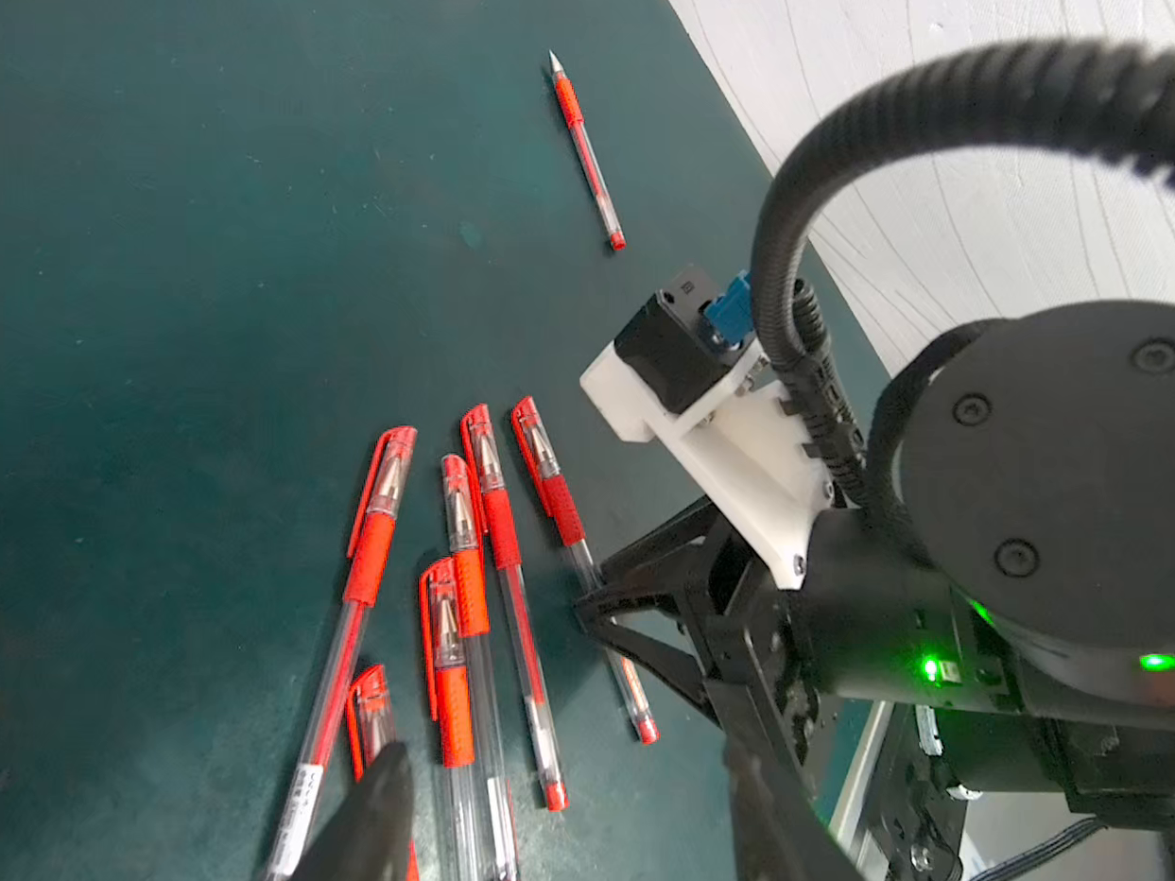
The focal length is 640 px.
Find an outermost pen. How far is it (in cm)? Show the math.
Location: (563, 87)
Endpoints: (550, 52), (621, 248)
Span in the image = sqrt((621 - 550)^2 + (248 - 52)^2) = 208 px
Real span: about 13.6 cm
Depth = focal length * real span / span in the image = 640 * 13.6 / 208 = 41.8 cm
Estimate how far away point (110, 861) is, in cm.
15.5
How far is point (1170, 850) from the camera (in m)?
0.539
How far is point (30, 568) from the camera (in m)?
0.165
